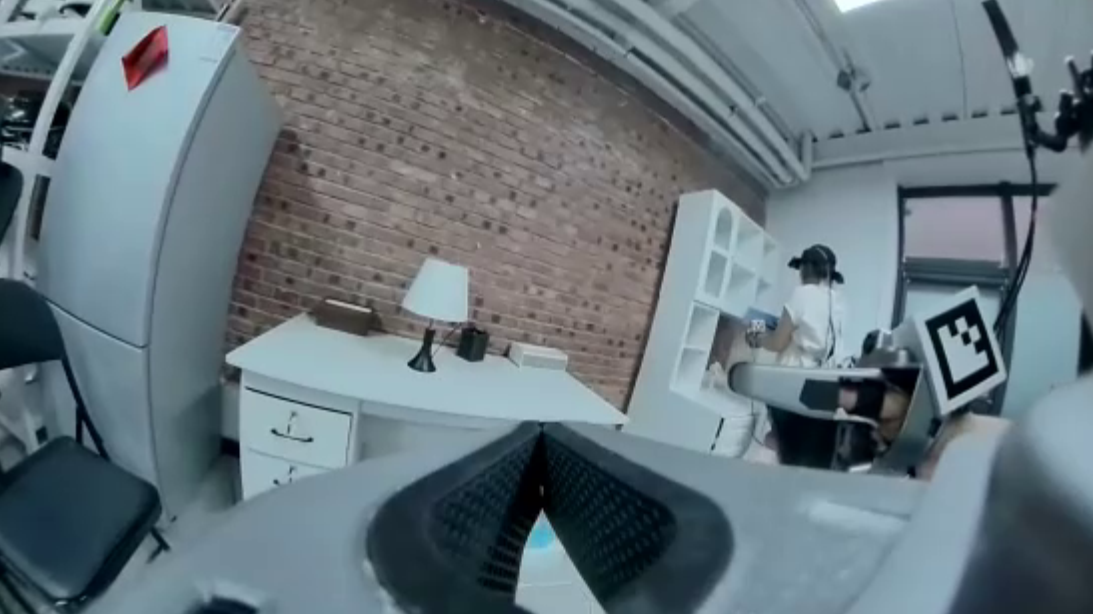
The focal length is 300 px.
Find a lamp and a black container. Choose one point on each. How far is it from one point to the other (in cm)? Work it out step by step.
Lamp: pixel (440, 291), depth ≈ 89.8 cm
Black container: pixel (474, 341), depth ≈ 118.8 cm
Offset in the image plane ≈ 21.9 cm
Depth offset = 118.8 − 89.8 = 29.0 cm
Straight-line distance = √(offset in the image plane² + depth offset²) = √(21.9² + 29.0²) = 36.3 cm
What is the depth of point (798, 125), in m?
1.871
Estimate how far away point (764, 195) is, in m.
2.422
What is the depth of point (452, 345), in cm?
133.0
